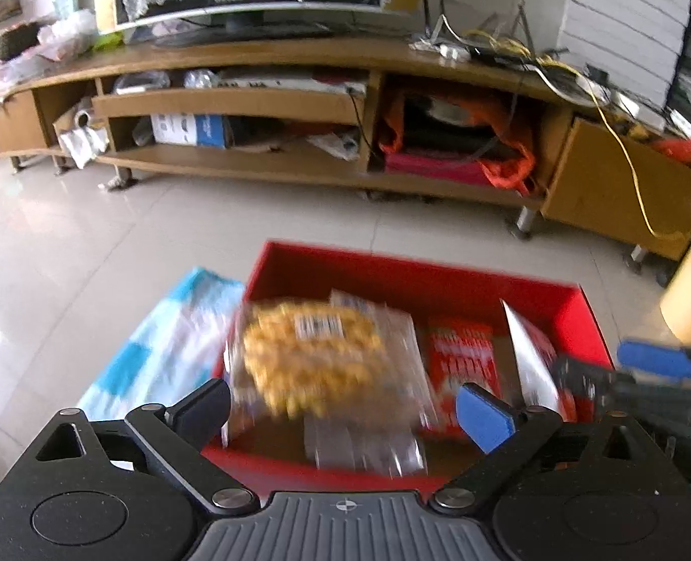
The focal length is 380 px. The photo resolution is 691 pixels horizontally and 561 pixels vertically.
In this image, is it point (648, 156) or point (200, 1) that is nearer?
point (648, 156)

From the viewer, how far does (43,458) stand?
60mm

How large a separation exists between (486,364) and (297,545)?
261mm

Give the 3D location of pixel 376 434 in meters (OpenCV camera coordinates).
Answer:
(0.017, 0.087, 0.201)

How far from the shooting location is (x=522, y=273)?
783 mm

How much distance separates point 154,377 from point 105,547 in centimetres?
26.4

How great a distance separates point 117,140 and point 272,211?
0.499 m

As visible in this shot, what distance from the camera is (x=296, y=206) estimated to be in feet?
2.937

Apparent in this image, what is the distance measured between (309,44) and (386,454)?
2.515 ft

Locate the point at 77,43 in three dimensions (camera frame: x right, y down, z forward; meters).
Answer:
(-0.879, -0.801, 0.826)

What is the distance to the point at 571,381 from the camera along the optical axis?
153mm

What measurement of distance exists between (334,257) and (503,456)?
0.240m

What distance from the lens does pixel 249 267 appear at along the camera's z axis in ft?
2.450

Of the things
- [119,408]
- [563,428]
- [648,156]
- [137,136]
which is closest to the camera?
[563,428]

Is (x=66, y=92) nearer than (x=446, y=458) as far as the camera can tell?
No

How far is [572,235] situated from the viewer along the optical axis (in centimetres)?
91.0

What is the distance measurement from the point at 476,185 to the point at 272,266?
60.2cm

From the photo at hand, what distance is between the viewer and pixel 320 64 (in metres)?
0.628

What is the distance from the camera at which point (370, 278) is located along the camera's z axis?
309 millimetres

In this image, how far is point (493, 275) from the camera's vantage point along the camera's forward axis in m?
0.295

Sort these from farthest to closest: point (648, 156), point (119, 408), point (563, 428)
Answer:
point (648, 156), point (119, 408), point (563, 428)

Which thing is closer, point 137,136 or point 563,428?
point 563,428

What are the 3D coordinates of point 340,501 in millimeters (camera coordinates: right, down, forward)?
(-1, 39, 59)
